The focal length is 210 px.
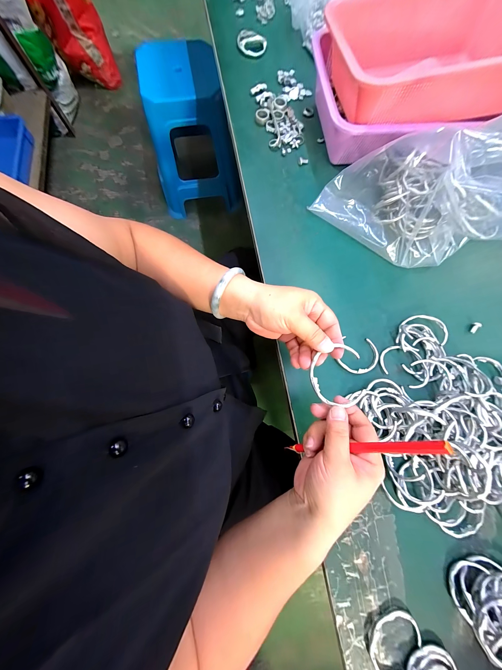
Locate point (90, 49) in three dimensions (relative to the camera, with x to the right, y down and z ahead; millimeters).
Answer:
(-895, -1590, 1176)

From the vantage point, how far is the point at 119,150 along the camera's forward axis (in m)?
1.25

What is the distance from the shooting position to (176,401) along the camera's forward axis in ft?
0.55

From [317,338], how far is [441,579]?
0.35 m

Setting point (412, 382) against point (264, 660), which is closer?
point (412, 382)

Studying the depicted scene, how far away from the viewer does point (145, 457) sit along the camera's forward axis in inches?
5.72

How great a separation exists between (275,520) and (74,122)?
207.5cm

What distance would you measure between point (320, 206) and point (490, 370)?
375mm

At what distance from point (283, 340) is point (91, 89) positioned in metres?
2.11

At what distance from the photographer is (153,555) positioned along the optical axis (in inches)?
5.47

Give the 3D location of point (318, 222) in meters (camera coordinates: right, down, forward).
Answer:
(0.117, -0.194, 0.364)

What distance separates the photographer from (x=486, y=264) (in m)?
0.37

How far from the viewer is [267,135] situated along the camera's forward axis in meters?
0.40

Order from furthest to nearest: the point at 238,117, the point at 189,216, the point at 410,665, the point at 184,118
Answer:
the point at 189,216
the point at 184,118
the point at 238,117
the point at 410,665

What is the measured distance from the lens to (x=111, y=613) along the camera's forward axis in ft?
0.39

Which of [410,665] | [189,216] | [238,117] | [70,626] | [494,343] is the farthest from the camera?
[189,216]

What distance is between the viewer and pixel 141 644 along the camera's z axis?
0.420 ft

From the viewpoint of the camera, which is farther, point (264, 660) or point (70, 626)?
point (264, 660)

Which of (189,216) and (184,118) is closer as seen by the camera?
(184,118)

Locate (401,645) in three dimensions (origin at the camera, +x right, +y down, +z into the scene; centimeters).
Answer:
(17.9, 36.9, 25.1)

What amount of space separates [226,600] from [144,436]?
19.0cm

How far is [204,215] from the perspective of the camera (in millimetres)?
1166

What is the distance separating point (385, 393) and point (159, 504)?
0.30m
